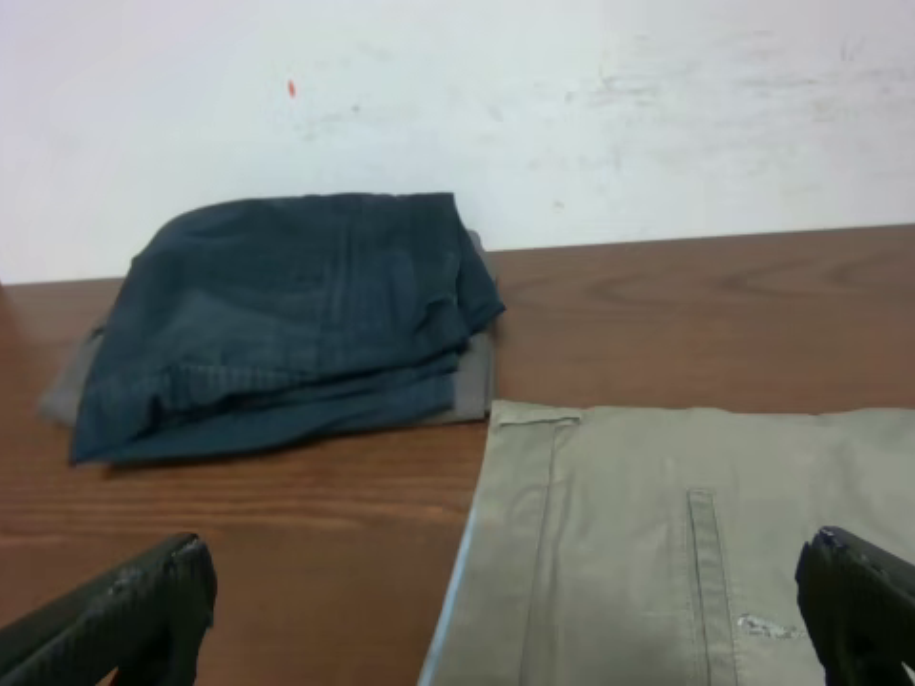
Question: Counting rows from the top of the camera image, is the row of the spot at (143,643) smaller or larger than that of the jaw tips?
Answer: Larger

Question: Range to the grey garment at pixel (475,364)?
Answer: 0.412 m

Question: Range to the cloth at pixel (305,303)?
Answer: 0.429 m

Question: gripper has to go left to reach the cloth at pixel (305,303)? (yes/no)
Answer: Yes

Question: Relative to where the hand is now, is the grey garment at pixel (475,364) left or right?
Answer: Left

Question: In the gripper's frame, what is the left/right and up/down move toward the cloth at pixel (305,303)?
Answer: Left 0.139 m; down 0.092 m

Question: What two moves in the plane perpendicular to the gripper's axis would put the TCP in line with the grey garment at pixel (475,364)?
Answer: Left 0.021 m; down 0.121 m

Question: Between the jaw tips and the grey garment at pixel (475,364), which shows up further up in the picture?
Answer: The grey garment at pixel (475,364)

